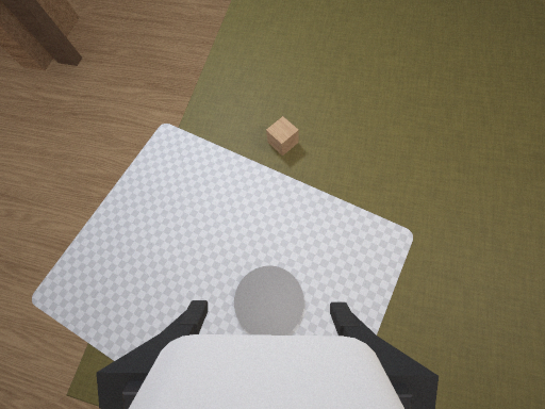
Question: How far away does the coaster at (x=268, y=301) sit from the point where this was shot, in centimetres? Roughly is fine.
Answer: 37 cm

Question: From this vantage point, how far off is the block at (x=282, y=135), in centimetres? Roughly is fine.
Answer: 43 cm

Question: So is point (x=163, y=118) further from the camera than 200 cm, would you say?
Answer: no

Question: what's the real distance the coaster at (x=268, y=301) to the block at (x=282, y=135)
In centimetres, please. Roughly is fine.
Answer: 22 cm

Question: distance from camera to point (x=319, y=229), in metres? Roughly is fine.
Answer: 0.41 m

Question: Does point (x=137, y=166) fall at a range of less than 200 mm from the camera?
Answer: no

